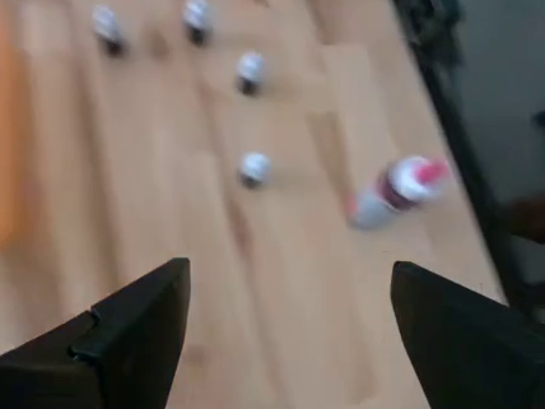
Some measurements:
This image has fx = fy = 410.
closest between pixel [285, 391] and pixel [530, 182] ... Pixel [285, 391]
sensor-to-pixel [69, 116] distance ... 34 cm
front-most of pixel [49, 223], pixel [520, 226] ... Pixel [49, 223]
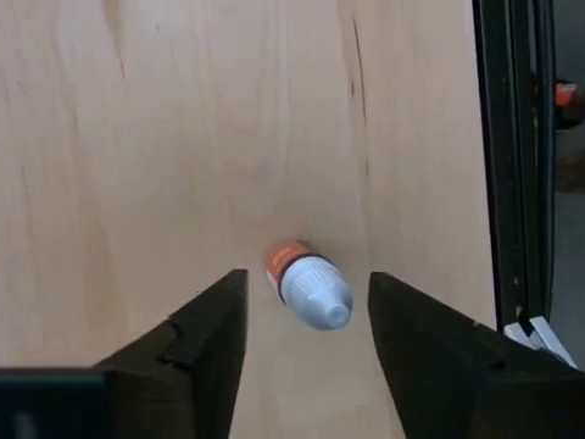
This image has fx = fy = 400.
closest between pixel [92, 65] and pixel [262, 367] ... Pixel [92, 65]
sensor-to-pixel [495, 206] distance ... 16 cm
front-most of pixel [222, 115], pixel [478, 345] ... Pixel [478, 345]
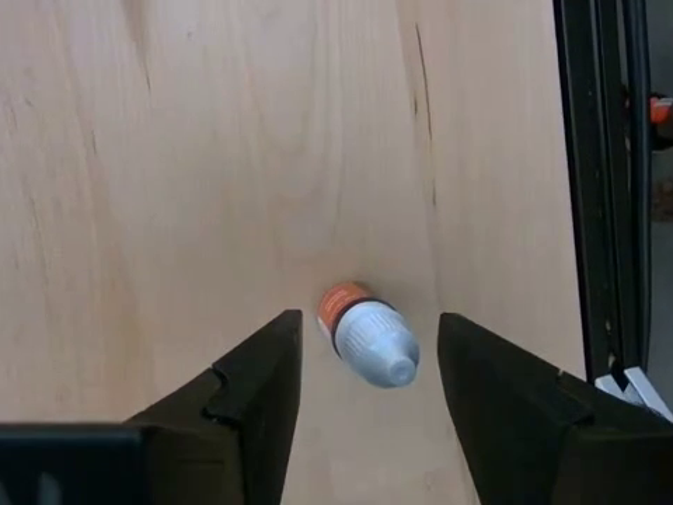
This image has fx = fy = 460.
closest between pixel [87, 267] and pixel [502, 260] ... Pixel [87, 267]
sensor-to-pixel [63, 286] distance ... 13 cm
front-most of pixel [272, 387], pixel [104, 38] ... Pixel [272, 387]
